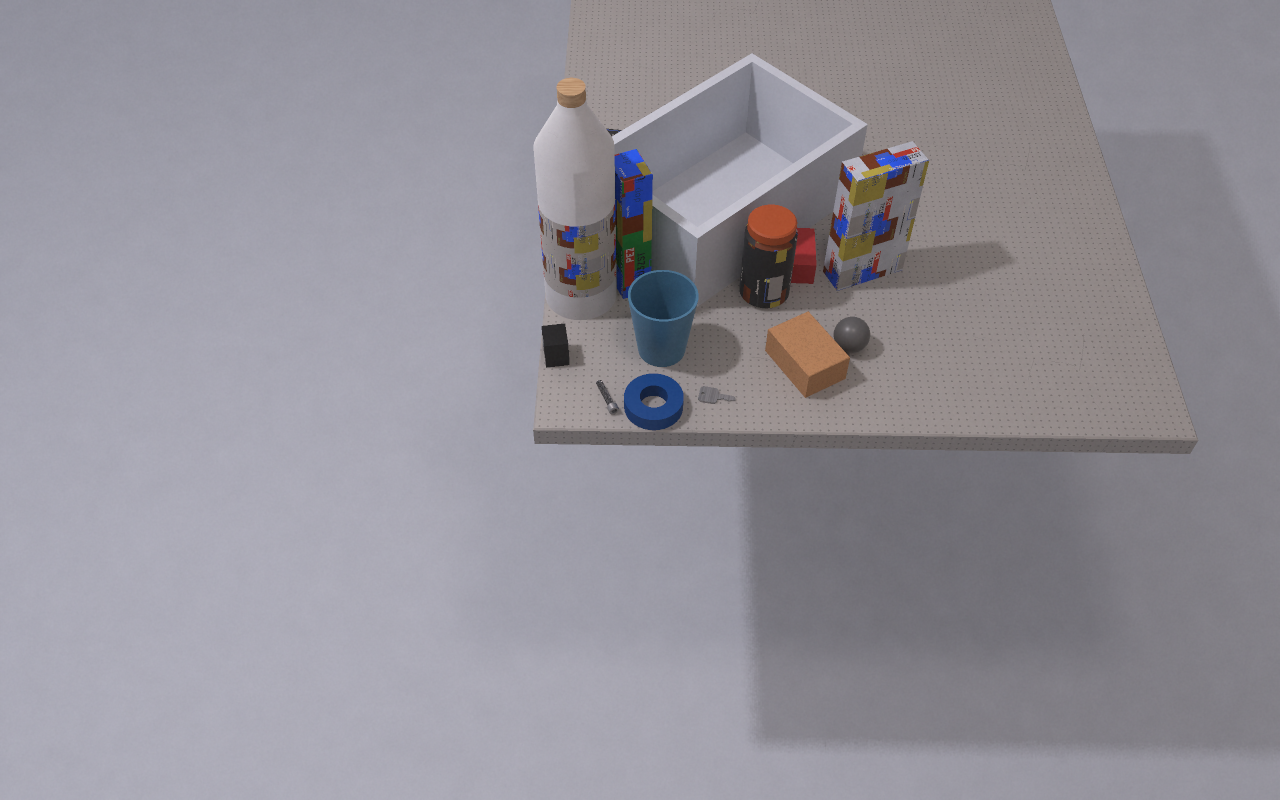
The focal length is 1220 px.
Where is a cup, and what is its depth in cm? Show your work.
Position in the image: (662, 303)
Opposite edges: (663, 270), (663, 366)
Size in pixels = 366 - 270 = 96 px
Physical size ≈ 11.1 cm
Depth = focal length * physical size / size in pixels = 1220 * 11.1 / 96 = 141.1 cm
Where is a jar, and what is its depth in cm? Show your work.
Position in the image: (768, 256)
Opposite edges: (760, 307), (775, 205)
Size in pixels = sqrt((775 - 760)^2 + (307 - 205)^2) = 103 px
Physical size ≈ 12.7 cm
Depth = focal length * physical size / size in pixels = 1220 * 12.7 / 103 = 150.4 cm
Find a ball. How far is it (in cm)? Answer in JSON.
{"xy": [852, 334], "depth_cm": 141.7}
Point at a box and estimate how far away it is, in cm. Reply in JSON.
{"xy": [632, 218], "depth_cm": 140.1}
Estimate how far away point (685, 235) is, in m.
1.413
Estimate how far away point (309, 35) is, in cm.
307.5
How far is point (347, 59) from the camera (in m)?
3.014
